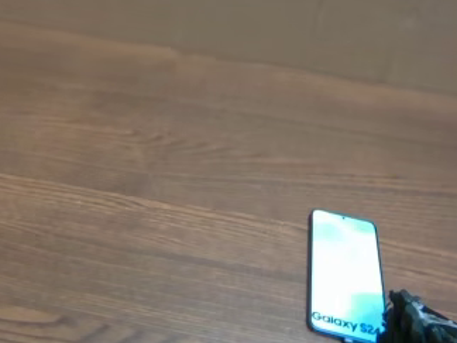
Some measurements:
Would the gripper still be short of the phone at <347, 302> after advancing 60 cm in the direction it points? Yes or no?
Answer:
No
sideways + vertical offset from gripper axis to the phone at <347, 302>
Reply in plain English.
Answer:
The sideways and vertical offset from the gripper's axis to the phone at <347, 302> is 17.4 cm right and 25.5 cm down.
